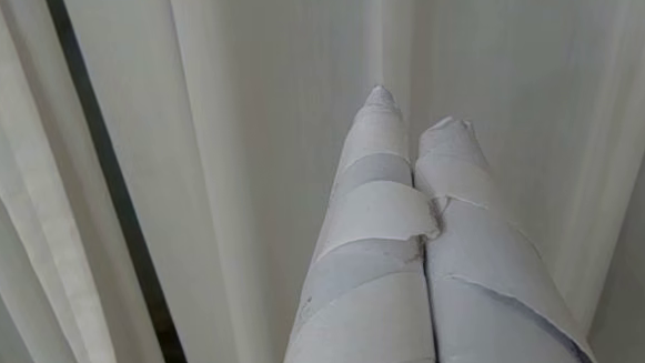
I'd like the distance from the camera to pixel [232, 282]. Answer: 816 mm
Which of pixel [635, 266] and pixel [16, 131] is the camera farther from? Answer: Pixel [635, 266]
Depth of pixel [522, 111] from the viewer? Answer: 707 mm
